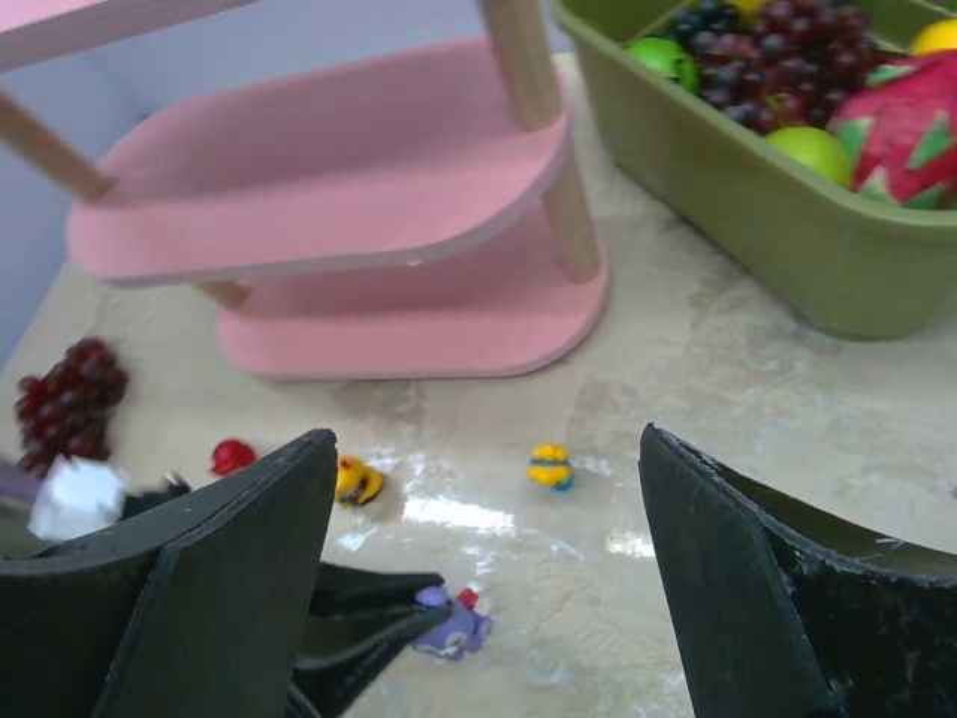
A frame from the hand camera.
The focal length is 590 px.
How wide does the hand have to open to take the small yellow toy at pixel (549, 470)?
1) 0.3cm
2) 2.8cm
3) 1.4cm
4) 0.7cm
2) 2.8cm

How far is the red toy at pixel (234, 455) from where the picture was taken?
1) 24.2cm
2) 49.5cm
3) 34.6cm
2) 49.5cm

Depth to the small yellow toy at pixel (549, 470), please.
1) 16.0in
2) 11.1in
1) 16.0in

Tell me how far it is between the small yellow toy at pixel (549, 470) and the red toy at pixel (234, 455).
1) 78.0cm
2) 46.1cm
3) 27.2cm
3) 27.2cm

